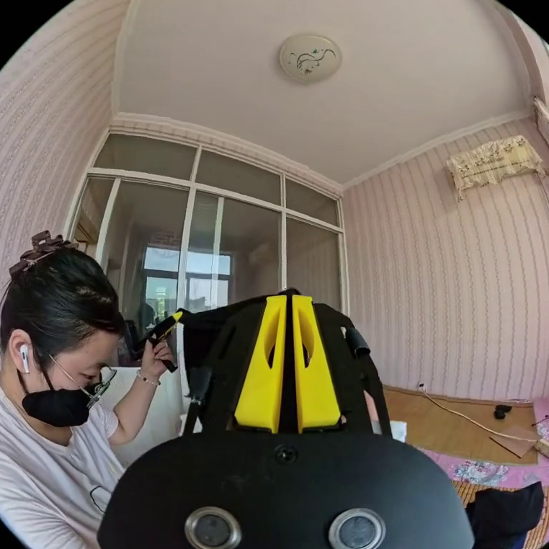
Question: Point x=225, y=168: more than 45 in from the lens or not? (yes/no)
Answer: Yes.

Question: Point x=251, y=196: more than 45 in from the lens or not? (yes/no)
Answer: Yes.

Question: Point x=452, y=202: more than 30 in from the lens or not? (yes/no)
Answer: Yes.

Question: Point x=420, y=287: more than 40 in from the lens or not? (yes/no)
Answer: Yes.

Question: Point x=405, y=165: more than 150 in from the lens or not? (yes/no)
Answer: No.

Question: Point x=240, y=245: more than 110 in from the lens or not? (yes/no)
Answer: No.

